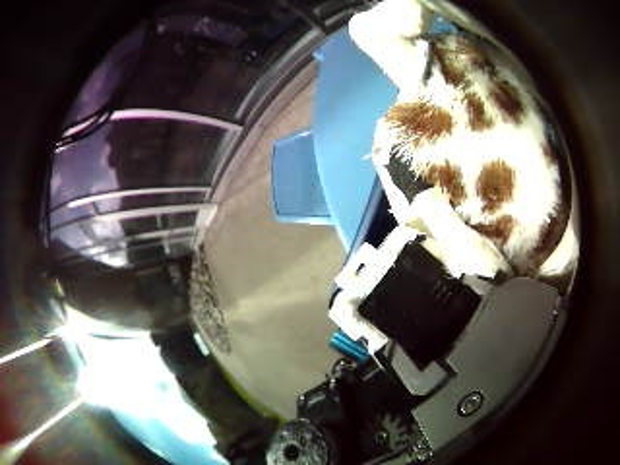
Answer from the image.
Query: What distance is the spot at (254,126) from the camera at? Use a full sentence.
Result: From where the picture was taken, the spot at (254,126) is about 51.3 inches away.
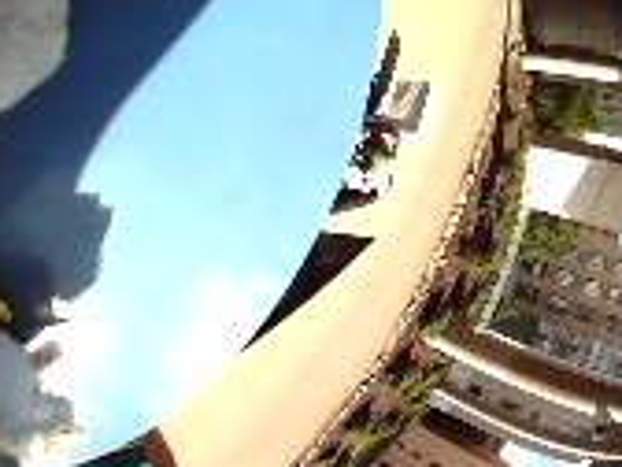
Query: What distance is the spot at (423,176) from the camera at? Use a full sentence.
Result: From where the picture was taken, the spot at (423,176) is about 115.4 inches away.
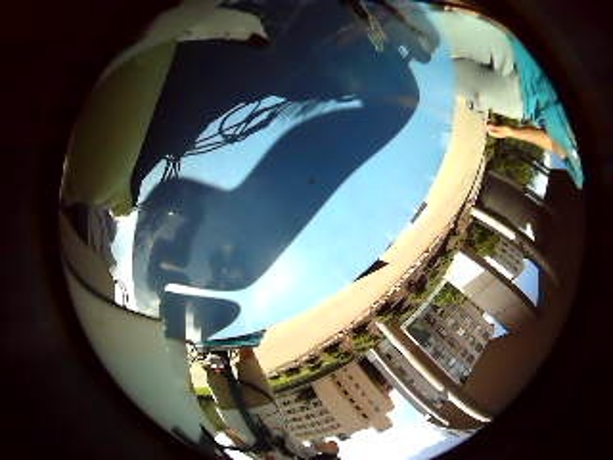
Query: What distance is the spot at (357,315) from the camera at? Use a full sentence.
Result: From where the picture was taken, the spot at (357,315) is about 132.8 inches away.
